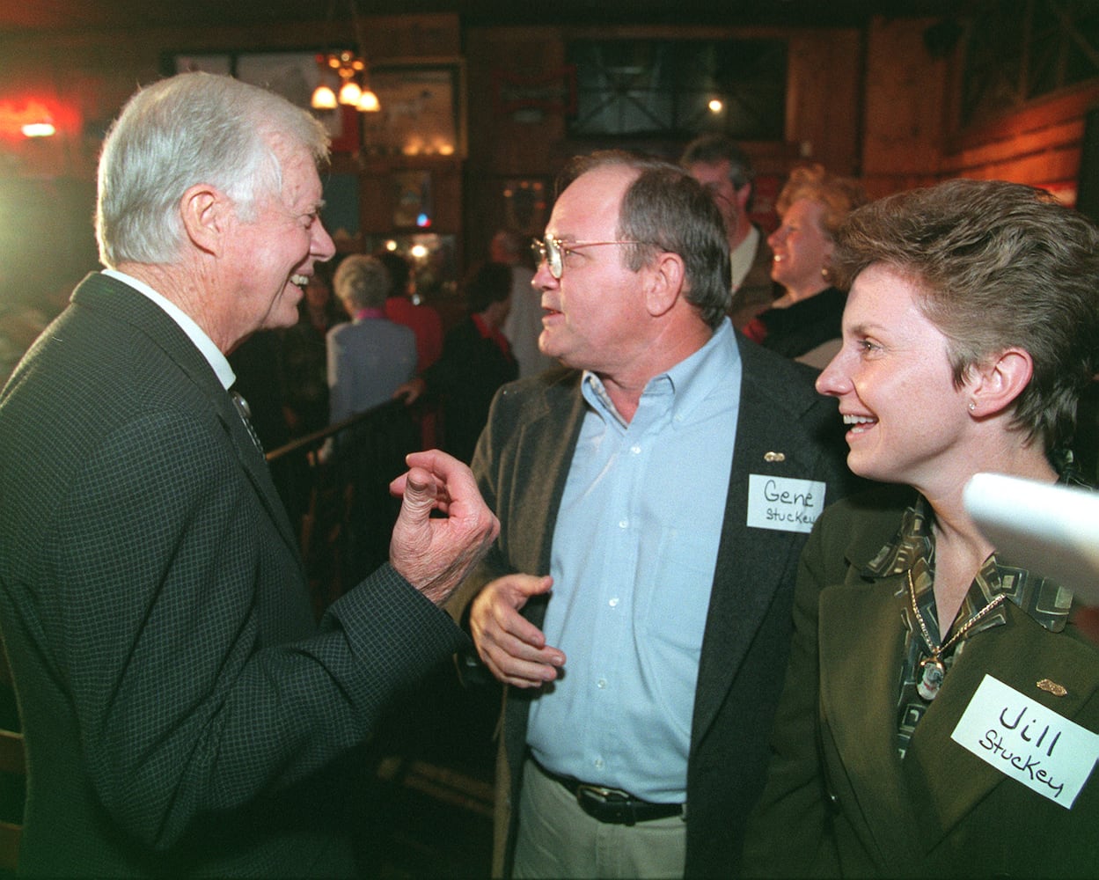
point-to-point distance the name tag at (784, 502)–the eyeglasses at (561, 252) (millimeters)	391
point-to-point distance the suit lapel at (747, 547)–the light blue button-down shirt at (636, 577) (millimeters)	121
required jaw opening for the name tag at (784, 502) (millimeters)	80
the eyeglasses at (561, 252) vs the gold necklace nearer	gold necklace
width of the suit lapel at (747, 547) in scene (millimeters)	81
